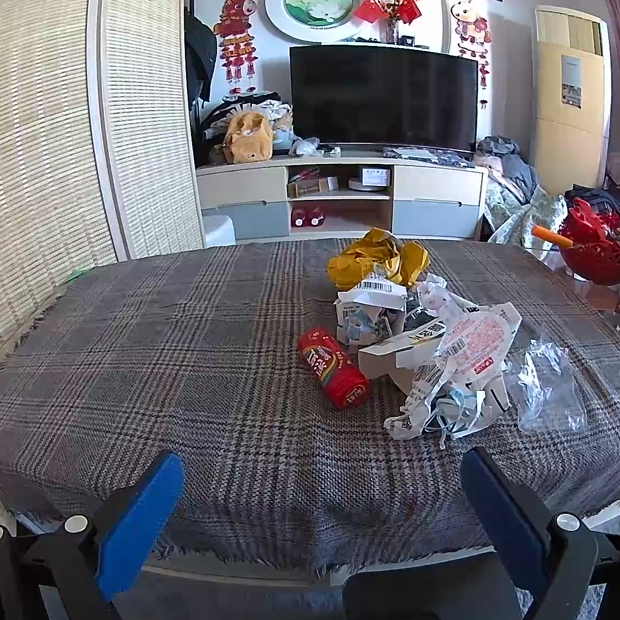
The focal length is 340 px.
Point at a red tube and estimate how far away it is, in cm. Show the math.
Location: (332, 367)
Edge pixels: (316, 380), (347, 356)
Size in the image = sqrt((347 - 316)**2 + (380 - 356)**2) = 39 px
True size ~ 3.4 cm
Distance from the camera = focal length * true size / size in the image = 340 * 3.4 / 39 = 29.6 cm
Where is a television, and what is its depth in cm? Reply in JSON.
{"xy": [382, 98], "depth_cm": 147.4}
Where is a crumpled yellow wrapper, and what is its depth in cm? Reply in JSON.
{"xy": [373, 262], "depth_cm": 38.7}
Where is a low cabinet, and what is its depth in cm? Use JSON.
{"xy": [341, 197], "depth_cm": 153.0}
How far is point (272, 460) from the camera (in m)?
0.255
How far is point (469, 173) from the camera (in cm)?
138.1
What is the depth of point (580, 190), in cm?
124.7
